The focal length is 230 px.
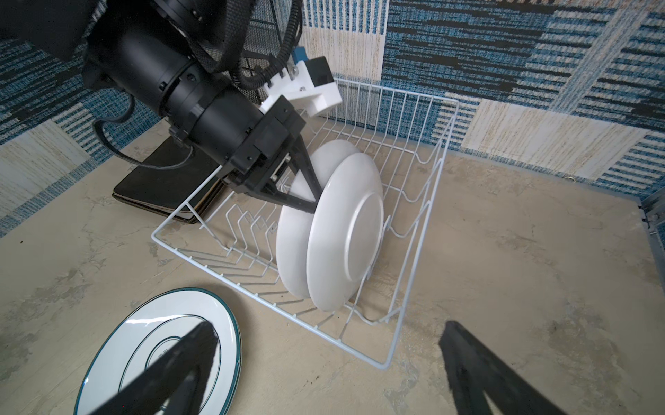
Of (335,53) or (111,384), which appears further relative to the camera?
(335,53)

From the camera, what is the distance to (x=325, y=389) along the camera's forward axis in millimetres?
302

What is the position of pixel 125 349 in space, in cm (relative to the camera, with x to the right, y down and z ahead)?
(-28.7, 19.1, 32.8)

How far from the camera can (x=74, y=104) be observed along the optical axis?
56.6 centimetres

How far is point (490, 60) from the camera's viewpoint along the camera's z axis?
16.54 inches

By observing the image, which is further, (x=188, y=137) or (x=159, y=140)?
(x=159, y=140)

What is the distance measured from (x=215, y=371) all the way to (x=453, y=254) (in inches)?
15.49

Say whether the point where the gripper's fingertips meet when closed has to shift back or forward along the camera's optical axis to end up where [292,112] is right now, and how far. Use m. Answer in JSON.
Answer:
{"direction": "forward", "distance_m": 0.089}

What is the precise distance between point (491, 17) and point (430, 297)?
1.433 ft

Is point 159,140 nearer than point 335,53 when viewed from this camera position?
No

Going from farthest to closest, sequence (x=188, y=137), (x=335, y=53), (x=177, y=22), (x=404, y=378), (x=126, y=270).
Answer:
(x=335, y=53) > (x=126, y=270) > (x=404, y=378) > (x=188, y=137) > (x=177, y=22)

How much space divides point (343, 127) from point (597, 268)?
21.21 inches

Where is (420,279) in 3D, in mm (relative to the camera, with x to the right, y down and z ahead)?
(146, 112, 374)

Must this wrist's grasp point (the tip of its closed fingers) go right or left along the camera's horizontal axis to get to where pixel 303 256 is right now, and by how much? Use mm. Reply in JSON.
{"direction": "left", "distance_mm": 25}

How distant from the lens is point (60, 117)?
55.2 cm

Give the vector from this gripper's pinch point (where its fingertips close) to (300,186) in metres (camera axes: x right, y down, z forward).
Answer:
(-0.027, -0.067, 0.141)

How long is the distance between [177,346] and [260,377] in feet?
0.97

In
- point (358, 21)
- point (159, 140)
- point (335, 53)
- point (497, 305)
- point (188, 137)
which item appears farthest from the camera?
point (159, 140)

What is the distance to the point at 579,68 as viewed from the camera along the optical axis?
1.235 feet

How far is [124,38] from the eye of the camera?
14.2 centimetres

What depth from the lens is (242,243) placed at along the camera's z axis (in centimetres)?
43.2

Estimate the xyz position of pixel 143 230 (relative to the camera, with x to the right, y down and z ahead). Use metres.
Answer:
(-0.367, 0.049, 0.462)

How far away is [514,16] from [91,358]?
2.647 feet

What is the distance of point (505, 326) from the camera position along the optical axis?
1.082 feet

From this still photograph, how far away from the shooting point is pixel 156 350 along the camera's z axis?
33.0 centimetres

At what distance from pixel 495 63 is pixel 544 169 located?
0.25m

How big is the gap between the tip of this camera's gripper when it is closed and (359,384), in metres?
0.27
